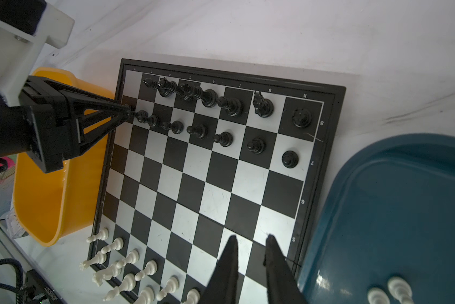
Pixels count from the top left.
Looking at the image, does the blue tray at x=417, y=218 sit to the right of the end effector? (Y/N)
Y
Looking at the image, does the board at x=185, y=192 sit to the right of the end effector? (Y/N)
N
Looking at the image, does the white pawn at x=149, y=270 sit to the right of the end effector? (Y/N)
N
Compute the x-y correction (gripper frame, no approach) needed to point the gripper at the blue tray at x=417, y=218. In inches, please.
The gripper should go 5.6 in right and 1.3 in down.
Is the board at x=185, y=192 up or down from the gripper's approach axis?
For pointing at the board at x=185, y=192, the required vertical shift in the gripper's frame is down.
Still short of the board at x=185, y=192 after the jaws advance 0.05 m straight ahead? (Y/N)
Y
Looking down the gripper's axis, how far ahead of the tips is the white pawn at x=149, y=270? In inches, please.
About 3.1 in along the axis.
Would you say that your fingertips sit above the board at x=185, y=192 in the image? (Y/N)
N.
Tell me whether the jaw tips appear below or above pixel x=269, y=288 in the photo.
In the photo, the jaw tips are above pixel x=269, y=288.
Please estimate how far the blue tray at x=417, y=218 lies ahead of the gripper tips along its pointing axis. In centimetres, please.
The blue tray at x=417, y=218 is 4.5 cm ahead.
